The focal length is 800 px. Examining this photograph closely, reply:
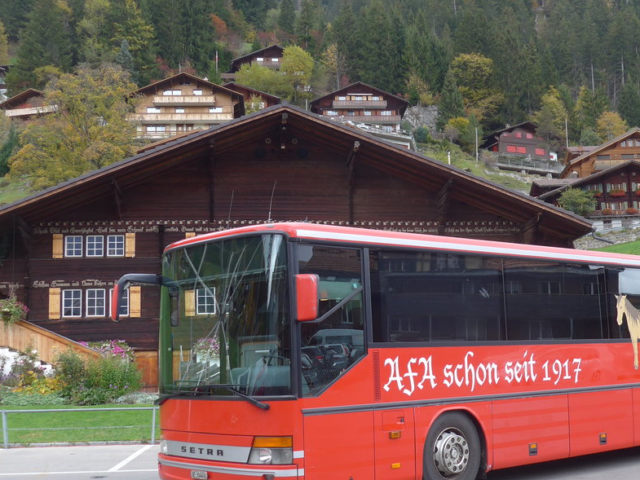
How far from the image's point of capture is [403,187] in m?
27.6

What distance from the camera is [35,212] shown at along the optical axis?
2650 cm

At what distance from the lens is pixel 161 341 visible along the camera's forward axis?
31.1ft

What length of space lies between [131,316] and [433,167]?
36.7 feet

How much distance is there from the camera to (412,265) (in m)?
9.65

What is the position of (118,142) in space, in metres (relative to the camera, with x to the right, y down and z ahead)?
(-13.47, -6.55, 54.74)

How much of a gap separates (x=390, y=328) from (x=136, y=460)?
25.0ft

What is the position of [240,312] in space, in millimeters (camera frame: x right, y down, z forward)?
(-847, 781, 8650)

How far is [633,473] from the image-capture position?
38.0 ft

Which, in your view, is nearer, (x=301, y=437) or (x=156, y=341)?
(x=301, y=437)

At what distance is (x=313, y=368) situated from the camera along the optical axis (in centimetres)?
844

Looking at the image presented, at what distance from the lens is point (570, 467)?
12.5m

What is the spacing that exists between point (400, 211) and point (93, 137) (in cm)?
3262

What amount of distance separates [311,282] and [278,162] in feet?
65.5

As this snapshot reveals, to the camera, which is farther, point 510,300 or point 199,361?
point 510,300

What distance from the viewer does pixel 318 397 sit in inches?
331

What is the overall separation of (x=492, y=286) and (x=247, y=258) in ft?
11.4

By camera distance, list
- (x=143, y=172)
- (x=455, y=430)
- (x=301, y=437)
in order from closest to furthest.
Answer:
(x=301, y=437) < (x=455, y=430) < (x=143, y=172)

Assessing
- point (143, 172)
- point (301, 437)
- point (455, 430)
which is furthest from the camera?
point (143, 172)

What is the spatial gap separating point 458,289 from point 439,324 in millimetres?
569

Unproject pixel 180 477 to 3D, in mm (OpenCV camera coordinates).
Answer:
(-1574, 2684, 9093)

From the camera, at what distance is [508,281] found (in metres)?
10.6
